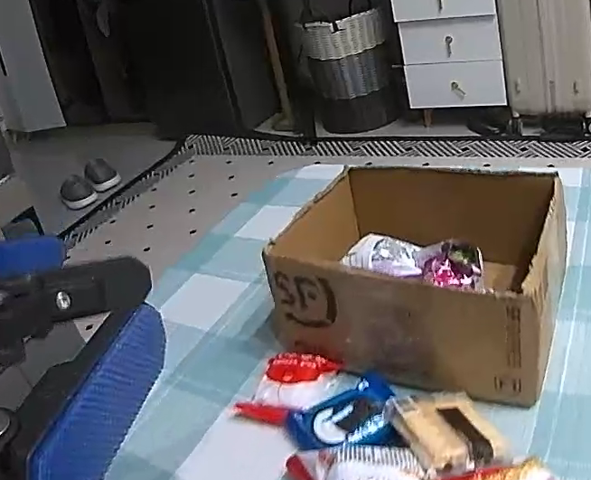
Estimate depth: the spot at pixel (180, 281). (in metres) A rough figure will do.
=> About 0.61 m.
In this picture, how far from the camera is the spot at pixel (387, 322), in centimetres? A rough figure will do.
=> About 37 cm.
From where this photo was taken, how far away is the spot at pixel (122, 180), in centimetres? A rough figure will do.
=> About 220 cm.
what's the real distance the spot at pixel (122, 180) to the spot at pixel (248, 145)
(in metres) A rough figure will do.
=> About 0.55 m.
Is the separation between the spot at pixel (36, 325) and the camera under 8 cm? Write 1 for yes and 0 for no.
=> 0
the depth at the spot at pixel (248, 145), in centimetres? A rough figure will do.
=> About 220 cm.
